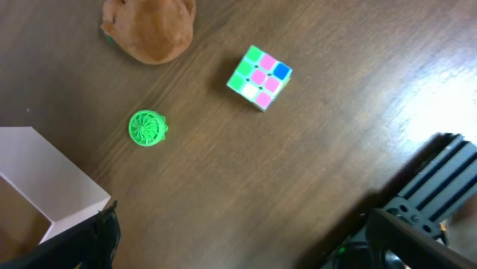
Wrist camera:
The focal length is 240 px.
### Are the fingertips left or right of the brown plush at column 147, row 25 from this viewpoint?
right

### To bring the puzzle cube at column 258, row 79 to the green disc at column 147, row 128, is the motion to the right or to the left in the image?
left

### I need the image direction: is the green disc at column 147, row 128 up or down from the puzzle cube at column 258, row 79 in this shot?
down

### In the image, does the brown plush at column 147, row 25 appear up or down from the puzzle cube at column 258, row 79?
up

